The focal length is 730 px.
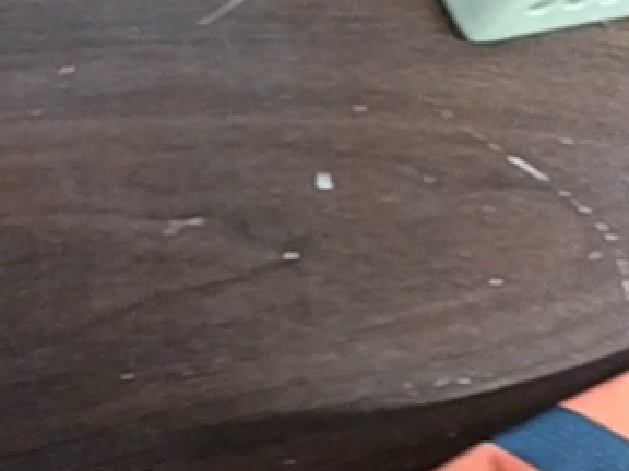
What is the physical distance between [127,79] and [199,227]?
1.70 inches

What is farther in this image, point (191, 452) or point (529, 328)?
point (529, 328)

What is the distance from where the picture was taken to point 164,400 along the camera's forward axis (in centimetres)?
15.9

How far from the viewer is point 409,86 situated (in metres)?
0.200

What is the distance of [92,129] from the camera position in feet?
0.571

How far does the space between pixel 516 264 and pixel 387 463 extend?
0.064 m

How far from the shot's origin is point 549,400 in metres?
0.182

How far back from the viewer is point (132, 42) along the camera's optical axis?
0.184m

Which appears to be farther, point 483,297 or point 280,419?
point 483,297

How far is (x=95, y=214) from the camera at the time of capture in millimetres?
168

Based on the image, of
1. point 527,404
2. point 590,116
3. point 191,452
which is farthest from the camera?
point 590,116

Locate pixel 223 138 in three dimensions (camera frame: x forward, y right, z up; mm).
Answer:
(181, -23, 24)

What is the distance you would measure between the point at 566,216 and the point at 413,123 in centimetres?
5.1

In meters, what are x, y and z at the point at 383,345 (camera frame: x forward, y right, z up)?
(0.175, 0.017, -0.027)

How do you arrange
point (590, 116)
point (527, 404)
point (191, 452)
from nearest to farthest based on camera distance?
point (191, 452), point (527, 404), point (590, 116)

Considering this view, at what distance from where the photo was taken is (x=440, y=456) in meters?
0.170

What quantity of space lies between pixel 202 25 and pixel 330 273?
0.075 meters

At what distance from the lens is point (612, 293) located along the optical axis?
19.6cm

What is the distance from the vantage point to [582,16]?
0.212 metres

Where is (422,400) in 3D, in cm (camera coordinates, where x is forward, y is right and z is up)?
(17.3, 2.6, -4.0)

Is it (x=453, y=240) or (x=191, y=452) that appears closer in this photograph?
(x=191, y=452)

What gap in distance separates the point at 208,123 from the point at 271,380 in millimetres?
65
